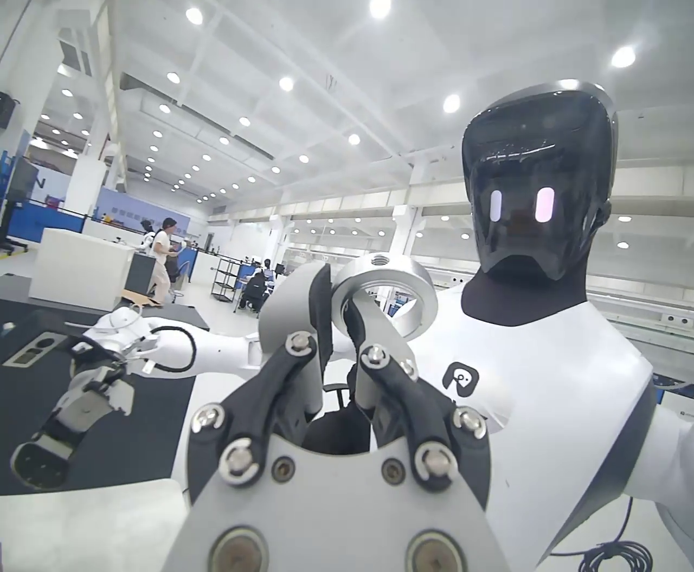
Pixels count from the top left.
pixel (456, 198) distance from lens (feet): 18.9
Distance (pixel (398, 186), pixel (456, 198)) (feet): 5.6
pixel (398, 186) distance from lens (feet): 22.7
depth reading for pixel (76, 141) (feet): 19.2
